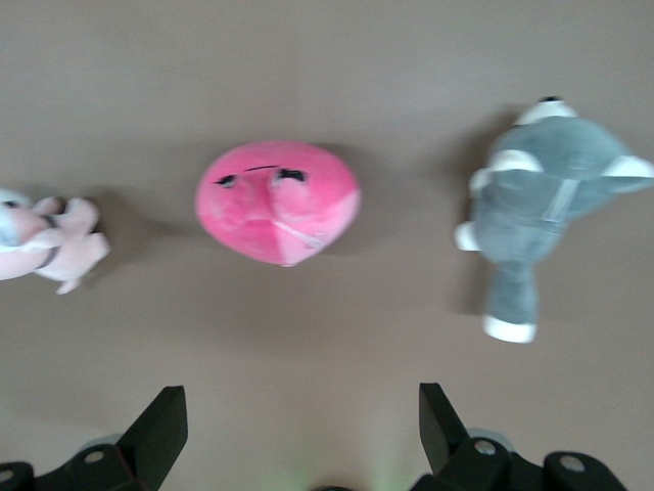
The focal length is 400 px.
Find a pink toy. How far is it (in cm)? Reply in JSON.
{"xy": [276, 199], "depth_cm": 36.9}
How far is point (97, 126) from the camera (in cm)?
54.9
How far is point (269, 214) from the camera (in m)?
0.397
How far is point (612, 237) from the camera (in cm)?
52.3
